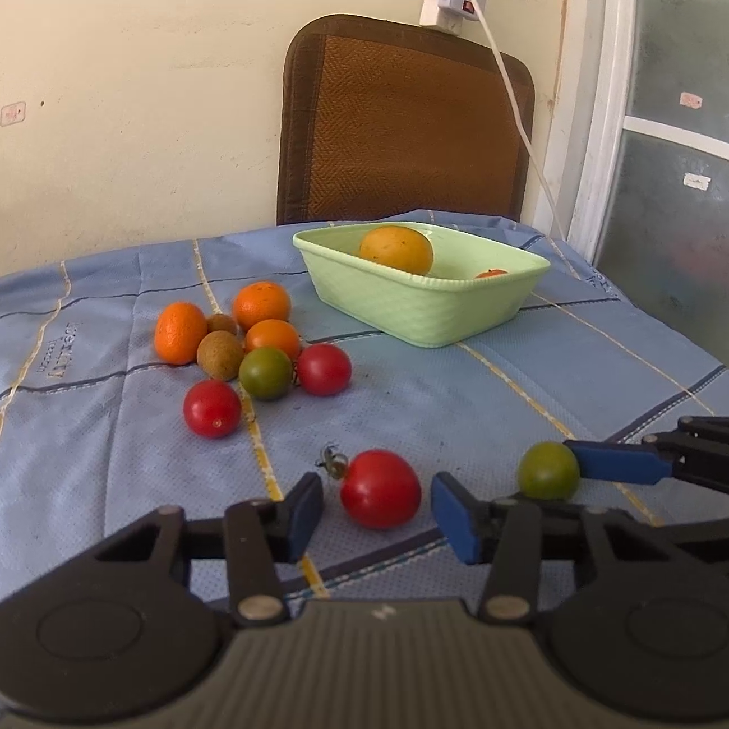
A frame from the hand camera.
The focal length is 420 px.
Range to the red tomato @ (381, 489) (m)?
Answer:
0.143 m
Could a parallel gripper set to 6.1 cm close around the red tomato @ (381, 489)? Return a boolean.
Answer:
true
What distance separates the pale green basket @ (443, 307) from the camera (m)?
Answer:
0.258 m
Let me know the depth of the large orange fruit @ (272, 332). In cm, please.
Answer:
23.7 cm
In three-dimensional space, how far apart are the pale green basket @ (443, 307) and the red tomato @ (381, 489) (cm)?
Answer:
14.8 cm
